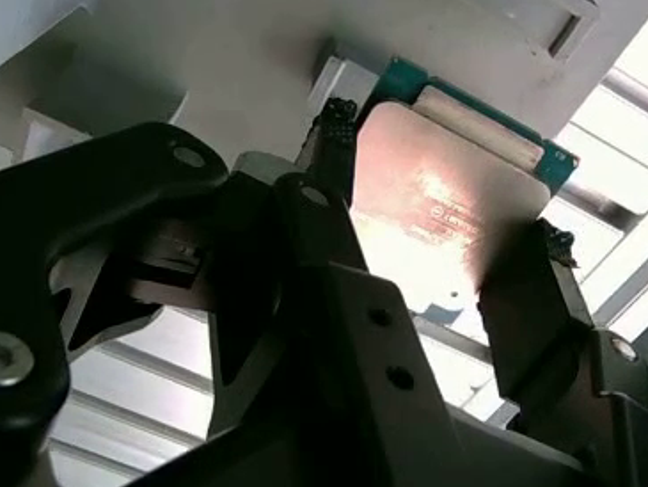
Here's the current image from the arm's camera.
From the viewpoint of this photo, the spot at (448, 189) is 0.14 m away.
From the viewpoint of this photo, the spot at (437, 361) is 0.29 m away.
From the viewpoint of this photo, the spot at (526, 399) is 0.13 m away.
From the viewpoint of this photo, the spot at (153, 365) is 0.31 m away.
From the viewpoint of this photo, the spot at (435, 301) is 0.16 m away.
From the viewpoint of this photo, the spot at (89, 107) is 0.20 m away.
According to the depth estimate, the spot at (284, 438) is 0.08 m from the camera.
